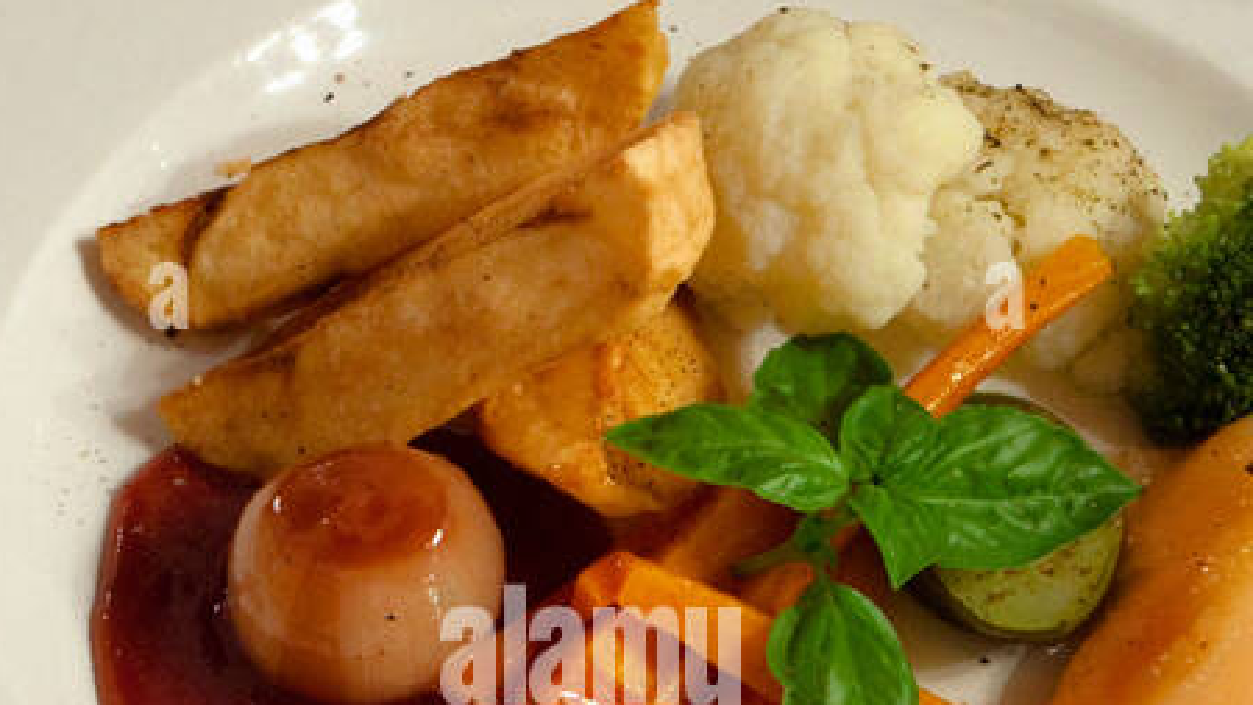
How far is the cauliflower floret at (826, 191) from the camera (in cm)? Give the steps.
Opposite edges: (824, 11), (824, 332)
True size ≈ 4.4 cm
Size in the image = 332 - 11 = 321 px
Focal length ≈ 3080 px
Distance from the camera = focal length · true size / size in the image = 3080 · 4.4 / 321 = 42.2 cm
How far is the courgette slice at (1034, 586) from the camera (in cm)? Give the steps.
Opposite edges: (923, 597), (1125, 535)
True size ≈ 2.8 cm
Size in the image = √((1125 - 923)² + (597 - 535)²) = 211 px
Distance from the camera = focal length · true size / size in the image = 3080 · 2.8 / 211 = 40.9 cm
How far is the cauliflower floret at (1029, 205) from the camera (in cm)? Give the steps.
Opposite edges: (1090, 111), (1027, 370)
True size ≈ 3.8 cm
Size in the image = √((1090 - 1027)² + (370 - 111)²) = 267 px
Distance from the camera = focal length · true size / size in the image = 3080 · 3.8 / 267 = 43.8 cm
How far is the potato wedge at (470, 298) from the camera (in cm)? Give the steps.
Opposite edges: (174, 445), (706, 163)
True size ≈ 8.1 cm
Size in the image = √((706 - 174)² + (445 - 163)²) = 602 px
Distance from the camera = focal length · true size / size in the image = 3080 · 8.1 / 602 = 41.4 cm
